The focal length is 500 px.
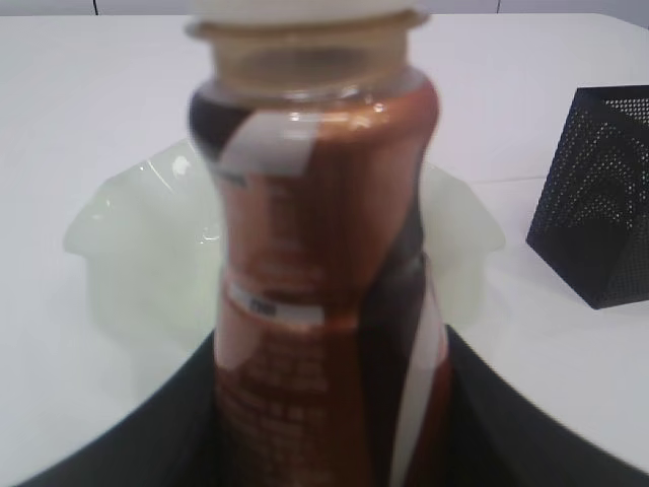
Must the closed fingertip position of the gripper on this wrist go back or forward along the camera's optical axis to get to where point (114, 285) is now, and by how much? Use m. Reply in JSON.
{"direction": "forward", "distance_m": 0.113}

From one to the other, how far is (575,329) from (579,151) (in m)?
0.102

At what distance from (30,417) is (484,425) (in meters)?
0.219

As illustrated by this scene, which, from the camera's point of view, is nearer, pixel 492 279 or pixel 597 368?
pixel 597 368

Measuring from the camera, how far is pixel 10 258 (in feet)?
1.029

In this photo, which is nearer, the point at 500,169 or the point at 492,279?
the point at 492,279

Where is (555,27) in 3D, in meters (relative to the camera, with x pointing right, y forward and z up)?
(0.402, 0.881, 0.348)

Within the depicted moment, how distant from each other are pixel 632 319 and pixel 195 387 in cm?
28.5

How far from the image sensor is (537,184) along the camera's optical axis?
420 millimetres

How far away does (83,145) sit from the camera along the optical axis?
44.6 cm

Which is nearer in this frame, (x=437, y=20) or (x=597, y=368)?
(x=597, y=368)

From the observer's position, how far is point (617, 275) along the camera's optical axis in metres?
0.283

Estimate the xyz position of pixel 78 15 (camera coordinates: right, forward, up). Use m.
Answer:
(-0.413, 0.845, 0.354)

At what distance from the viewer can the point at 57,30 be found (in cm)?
75.6

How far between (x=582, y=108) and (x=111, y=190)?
0.269 m

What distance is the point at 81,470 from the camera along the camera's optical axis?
64mm

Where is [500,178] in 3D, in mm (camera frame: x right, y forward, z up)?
(149, 425, 42)

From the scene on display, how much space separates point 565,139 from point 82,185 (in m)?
0.345

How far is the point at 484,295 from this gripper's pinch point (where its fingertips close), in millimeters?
203

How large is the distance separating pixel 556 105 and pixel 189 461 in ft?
1.980

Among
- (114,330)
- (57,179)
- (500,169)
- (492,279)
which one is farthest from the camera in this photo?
(500,169)

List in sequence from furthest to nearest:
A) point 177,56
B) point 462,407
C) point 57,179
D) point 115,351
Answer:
1. point 177,56
2. point 57,179
3. point 115,351
4. point 462,407

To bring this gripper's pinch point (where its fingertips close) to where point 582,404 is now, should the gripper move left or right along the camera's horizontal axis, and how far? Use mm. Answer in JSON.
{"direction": "right", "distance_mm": 119}

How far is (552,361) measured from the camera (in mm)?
260

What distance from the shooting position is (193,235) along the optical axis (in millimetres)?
316

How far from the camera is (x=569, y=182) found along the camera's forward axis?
0.303m

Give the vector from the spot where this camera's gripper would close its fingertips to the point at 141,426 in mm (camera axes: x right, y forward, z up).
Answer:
(-30, -45, 2)
